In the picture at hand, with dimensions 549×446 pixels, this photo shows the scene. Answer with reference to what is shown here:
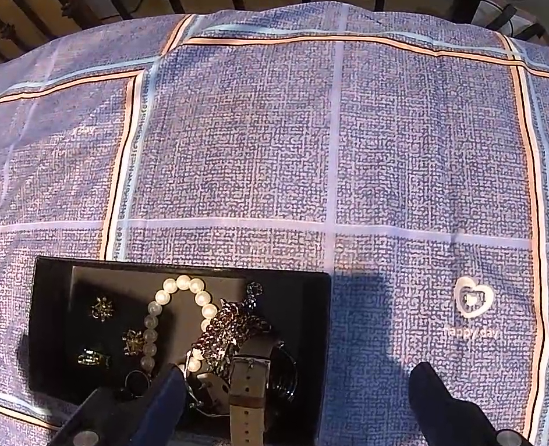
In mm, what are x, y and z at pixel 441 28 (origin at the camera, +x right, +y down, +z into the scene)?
(142, -178, 258)

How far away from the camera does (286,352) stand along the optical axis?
0.209 metres

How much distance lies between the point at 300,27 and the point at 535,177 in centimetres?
22.2

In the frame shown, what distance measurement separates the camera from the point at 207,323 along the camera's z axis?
218 millimetres

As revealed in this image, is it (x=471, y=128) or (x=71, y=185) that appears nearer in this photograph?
(x=471, y=128)

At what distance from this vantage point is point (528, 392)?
171 millimetres

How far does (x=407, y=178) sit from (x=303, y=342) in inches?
5.14

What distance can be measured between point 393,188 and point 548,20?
0.815 meters

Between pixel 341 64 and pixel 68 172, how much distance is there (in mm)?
238

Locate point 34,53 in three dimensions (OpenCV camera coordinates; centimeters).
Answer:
(-28.0, -21.0, 31.6)

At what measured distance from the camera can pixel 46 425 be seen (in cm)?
21.3

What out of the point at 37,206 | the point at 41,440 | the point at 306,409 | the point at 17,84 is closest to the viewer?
the point at 306,409

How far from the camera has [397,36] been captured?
10.02 inches

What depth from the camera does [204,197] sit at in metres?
0.247

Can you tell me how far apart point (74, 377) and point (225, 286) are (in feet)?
0.463

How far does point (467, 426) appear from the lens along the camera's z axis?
69mm

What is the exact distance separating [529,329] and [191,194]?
0.817ft

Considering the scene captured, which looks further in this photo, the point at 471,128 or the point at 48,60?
the point at 48,60

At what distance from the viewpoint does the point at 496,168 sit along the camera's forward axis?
0.707 feet

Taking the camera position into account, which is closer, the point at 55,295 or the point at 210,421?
the point at 210,421

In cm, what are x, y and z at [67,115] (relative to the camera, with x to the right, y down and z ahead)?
(-19.3, -10.7, 28.6)

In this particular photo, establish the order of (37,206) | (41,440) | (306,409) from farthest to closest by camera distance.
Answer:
(37,206) > (41,440) > (306,409)

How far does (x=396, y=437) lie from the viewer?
0.187 meters
